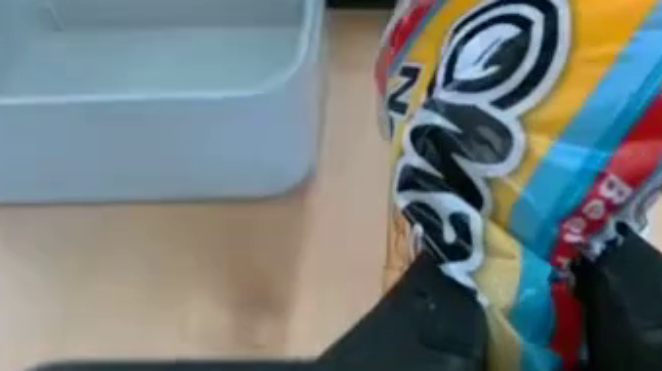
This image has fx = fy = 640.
**Quick one: depth of the point at (192,129)? (in m)**
0.271 m

**In this image, which is closer: the point at (88,309) or the point at (643,73)?**
the point at (643,73)

**In this image, which is closer: the point at (424,239) or the point at (344,127)?**
the point at (424,239)

**Give me the range from the camera to the point at (221,161). (in m)**
0.292 m

**Find the distance between the point at (352,299) and the camera. (in m)**
0.284 m

**How far does the point at (88,309) sit from the point at (424,239)? (in m)**
0.249 m

